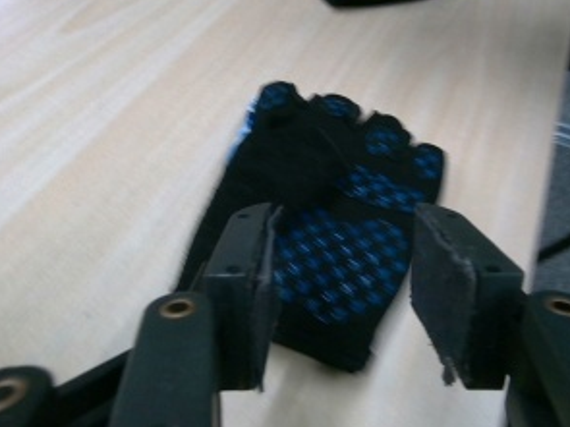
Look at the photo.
the spot at column 60, row 290 depth value - 153 mm.
est. distance the spot at column 476, row 151 to the spot at column 472, row 213 - 36 mm.
Euclidean distance the spot at column 107, row 207 to the spot at column 20, row 134 - 60 mm.
